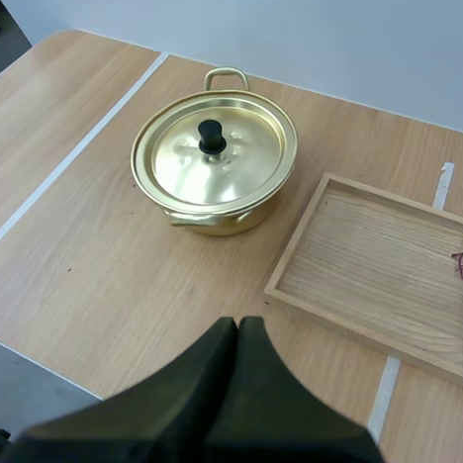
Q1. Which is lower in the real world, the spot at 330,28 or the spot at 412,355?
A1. The spot at 412,355

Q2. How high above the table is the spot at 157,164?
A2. Approx. 6.9 centimeters

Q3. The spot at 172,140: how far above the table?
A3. Approx. 7.1 centimeters

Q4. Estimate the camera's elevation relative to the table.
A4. Approx. 36.4 centimeters

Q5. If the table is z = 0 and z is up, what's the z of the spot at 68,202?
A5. Approx. 0.0 centimeters

